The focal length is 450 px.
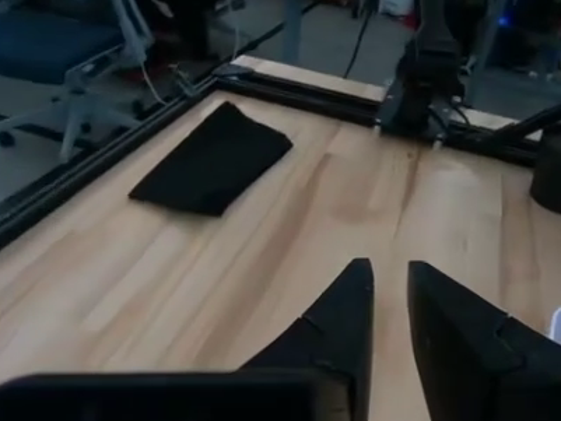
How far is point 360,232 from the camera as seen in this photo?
56.8cm

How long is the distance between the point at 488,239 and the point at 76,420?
1.988 feet

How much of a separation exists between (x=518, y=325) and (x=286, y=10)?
8.516 feet

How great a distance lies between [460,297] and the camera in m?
0.080

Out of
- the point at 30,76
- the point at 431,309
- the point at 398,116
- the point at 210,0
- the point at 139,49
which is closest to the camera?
the point at 431,309

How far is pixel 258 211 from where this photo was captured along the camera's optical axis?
59.2 centimetres

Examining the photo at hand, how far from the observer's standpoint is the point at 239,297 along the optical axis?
1.576ft

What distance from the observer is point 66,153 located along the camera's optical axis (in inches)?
85.11

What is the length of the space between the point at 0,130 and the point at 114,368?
225.9 centimetres

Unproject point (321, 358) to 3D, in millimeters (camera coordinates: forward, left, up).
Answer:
(61, -6, -20)

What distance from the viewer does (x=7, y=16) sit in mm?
2094

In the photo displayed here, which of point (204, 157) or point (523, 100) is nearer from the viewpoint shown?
point (204, 157)

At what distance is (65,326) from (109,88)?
2.489m

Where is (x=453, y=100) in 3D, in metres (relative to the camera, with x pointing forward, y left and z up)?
(0.832, -0.334, 0.213)

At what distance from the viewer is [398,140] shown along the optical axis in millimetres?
763

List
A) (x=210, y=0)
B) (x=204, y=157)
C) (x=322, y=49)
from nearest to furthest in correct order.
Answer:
(x=204, y=157) → (x=210, y=0) → (x=322, y=49)

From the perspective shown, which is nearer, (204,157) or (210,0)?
(204,157)

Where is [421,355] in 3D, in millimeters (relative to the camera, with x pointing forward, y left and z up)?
(89, -29, -30)

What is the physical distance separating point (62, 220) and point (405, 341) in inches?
16.17

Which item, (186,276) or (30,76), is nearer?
(186,276)

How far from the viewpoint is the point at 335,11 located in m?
4.285

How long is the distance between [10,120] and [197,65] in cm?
128.1

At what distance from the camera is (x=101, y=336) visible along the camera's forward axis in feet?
1.446
